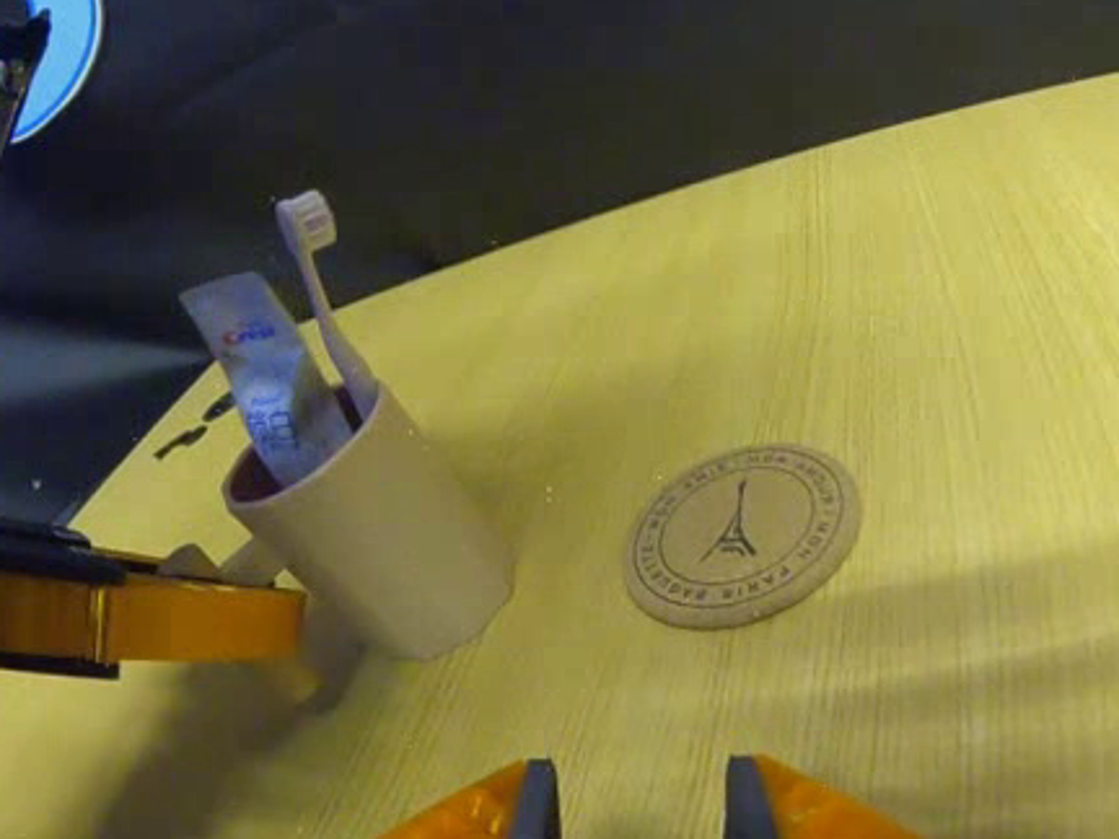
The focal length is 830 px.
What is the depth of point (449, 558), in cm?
29.2
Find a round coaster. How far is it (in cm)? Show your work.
Position in the image: (752, 524)
Endpoints: (624, 575), (855, 498)
Size in pixels = √((855 − 624)² + (575 − 498)²) = 243 px
Real size ≈ 8.6 cm
Depth = focal length × real size / size in pixels = 830 × 8.6 / 243 = 29.4 cm
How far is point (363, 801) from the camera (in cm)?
25.0
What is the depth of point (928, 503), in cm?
25.2
